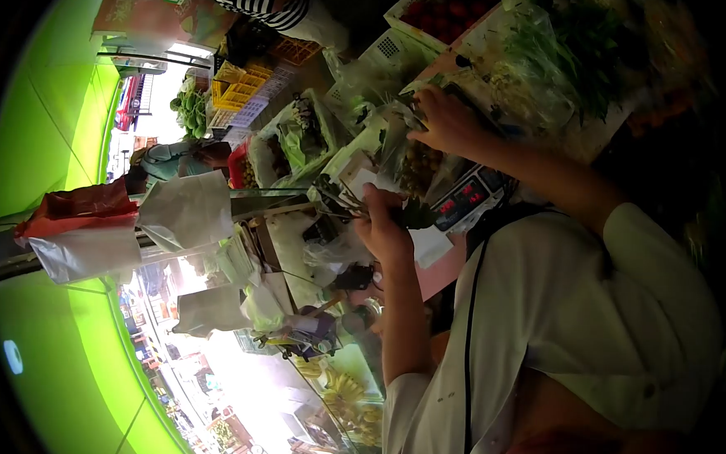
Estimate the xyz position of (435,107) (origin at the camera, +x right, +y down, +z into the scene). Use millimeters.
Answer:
(127, -212, 402)

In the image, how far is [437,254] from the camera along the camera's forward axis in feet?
2.579

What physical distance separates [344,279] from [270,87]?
2217 mm

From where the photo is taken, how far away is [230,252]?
28.35 inches

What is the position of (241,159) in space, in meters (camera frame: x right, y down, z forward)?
(-0.753, -0.416, 1.407)

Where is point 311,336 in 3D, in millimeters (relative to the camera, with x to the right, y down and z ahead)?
(-186, 389, 832)

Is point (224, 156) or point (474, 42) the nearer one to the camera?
point (474, 42)

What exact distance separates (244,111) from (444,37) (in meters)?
2.432

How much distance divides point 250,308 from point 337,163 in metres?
0.613

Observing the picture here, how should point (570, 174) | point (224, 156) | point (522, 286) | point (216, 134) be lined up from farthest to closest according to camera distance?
1. point (216, 134)
2. point (224, 156)
3. point (570, 174)
4. point (522, 286)

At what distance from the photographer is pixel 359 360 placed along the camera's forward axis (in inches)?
50.87

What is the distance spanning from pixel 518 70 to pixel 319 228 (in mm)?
831

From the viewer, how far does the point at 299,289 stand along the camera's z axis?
2.996ft

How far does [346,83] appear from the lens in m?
0.948

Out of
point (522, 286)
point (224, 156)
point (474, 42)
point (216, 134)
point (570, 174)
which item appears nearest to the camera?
point (522, 286)

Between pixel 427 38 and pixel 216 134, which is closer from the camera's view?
pixel 427 38

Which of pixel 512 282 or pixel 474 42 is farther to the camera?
pixel 474 42

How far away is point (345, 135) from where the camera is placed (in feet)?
3.551

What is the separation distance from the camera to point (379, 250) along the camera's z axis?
1.265 feet

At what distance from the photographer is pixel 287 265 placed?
0.894 m

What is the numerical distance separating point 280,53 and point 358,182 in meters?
1.867

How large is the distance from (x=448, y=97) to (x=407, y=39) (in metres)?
0.776

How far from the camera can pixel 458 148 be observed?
0.432 m
